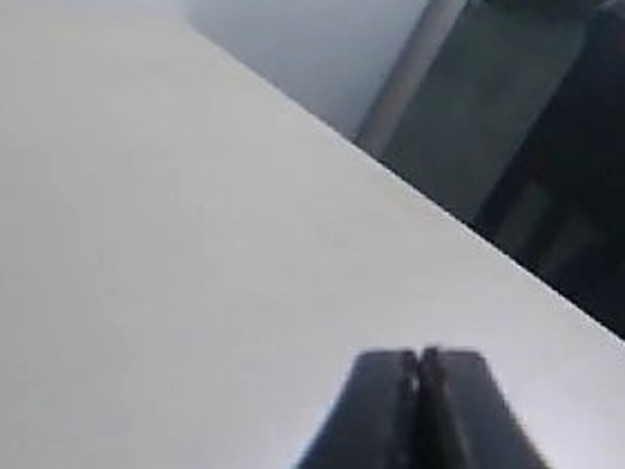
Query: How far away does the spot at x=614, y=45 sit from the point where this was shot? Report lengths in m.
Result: 2.445 m
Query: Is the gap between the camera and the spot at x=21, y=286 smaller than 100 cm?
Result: yes
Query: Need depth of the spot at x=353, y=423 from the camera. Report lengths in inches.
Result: 3.9 in
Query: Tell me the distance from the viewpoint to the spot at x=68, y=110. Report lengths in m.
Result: 0.822 m
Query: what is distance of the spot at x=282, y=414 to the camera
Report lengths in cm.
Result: 59.7 cm
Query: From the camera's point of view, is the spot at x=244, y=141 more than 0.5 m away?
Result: yes
